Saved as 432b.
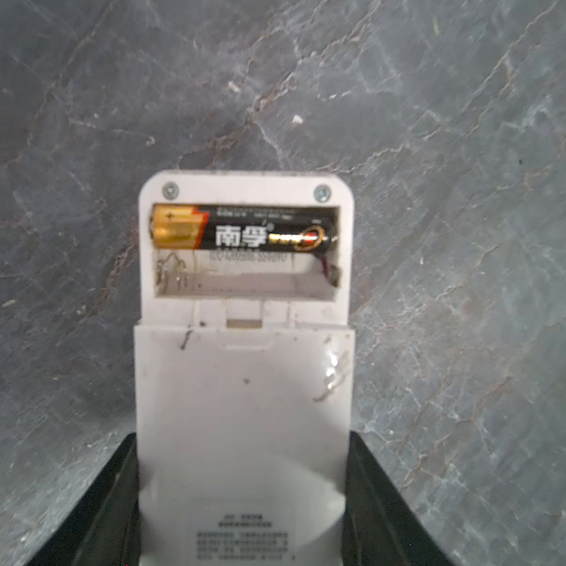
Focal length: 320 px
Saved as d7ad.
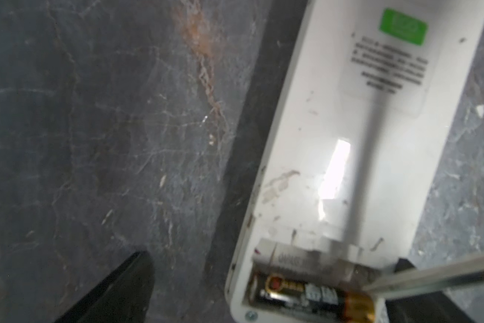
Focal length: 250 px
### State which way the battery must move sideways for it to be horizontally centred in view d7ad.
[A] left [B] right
A

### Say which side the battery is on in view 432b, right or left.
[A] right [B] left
B

